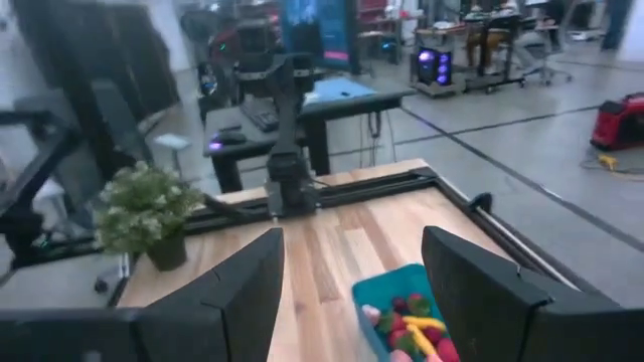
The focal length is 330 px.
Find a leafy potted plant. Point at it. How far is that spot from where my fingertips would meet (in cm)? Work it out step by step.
Where the fingertips would meet: pixel (354, 238), depth ≈ 10.9 cm
Leafy potted plant: pixel (151, 201), depth ≈ 57.6 cm
Forward = object depth − fingertip depth = 57.6 − 10.9 = 46.7 cm
Right of the fingertips ≈ -31.5 cm
Down from the fingertips ≈ 1.4 cm
Straight-line distance = √(forward² + right² + down²) = √(46.7² + (-31.5)² + 1.4²) = 56.3 cm
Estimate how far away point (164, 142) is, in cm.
178.9
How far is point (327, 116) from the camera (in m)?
1.16
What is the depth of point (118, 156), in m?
0.66
